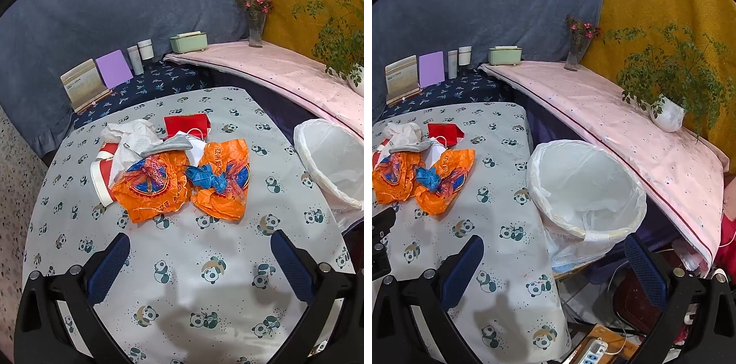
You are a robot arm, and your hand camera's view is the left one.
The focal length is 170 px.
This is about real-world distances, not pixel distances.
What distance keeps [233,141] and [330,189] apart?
0.646 ft

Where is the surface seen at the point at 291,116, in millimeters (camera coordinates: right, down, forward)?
(437, -272, 558)

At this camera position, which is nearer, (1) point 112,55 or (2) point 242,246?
(2) point 242,246

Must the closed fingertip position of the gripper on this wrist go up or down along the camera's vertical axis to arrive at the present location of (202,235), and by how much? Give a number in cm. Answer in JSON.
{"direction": "down", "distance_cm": 4.1}

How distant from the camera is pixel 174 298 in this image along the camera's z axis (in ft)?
0.623

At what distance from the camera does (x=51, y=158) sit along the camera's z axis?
2.591ft

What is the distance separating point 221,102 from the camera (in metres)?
0.434

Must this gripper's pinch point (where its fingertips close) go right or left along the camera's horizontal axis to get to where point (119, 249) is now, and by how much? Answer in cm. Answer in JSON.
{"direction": "left", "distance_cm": 5.2}

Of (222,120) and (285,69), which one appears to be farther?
(285,69)

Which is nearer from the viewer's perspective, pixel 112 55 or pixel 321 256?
pixel 321 256

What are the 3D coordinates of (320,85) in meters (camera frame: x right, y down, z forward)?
(0.495, -0.364, 0.401)

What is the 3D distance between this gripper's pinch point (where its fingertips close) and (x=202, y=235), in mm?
115

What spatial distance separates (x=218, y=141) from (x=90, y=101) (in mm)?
727

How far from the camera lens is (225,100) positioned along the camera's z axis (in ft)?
1.442

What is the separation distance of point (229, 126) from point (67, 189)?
0.416 m

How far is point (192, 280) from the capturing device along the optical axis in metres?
0.200

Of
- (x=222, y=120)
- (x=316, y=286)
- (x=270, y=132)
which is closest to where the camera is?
(x=316, y=286)

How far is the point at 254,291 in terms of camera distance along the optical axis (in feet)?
0.567

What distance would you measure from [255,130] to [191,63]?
61.1 cm

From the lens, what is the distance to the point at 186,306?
7.14 inches

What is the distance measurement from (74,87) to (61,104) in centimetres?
11.9

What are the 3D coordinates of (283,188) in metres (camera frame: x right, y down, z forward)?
(0.166, 0.010, 0.247)

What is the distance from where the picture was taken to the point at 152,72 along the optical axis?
33.11 inches

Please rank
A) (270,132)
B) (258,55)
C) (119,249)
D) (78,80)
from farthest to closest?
1. (78,80)
2. (258,55)
3. (270,132)
4. (119,249)

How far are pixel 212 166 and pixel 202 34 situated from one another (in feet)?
2.962

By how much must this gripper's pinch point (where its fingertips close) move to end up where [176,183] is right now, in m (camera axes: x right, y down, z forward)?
(-0.020, -0.033, 0.113)

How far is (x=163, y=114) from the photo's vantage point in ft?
1.468
